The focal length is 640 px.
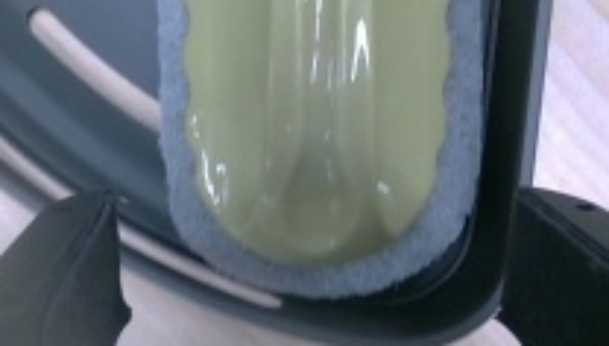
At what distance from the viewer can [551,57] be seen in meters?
0.183

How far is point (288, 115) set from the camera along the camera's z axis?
0.461 ft

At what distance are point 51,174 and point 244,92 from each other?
0.075 meters

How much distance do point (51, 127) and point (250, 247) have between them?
0.076 m

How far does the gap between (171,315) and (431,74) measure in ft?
0.336

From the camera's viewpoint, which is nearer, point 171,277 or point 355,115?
point 355,115

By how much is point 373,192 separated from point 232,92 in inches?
1.52

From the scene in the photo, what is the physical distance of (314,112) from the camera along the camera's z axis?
0.140m

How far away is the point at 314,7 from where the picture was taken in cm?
13.8

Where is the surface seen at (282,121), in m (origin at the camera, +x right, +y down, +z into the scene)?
(-0.005, -0.011, 0.141)

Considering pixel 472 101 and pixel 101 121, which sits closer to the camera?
pixel 472 101

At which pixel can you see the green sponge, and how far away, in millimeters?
[317, 30], 138 millimeters

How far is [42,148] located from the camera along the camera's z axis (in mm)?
182

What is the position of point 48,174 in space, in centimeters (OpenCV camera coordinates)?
(-7.6, 0.0, 18.2)

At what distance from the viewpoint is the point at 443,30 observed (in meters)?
0.148

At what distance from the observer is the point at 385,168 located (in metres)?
0.145

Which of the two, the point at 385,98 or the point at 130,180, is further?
the point at 130,180

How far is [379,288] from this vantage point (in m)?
0.161
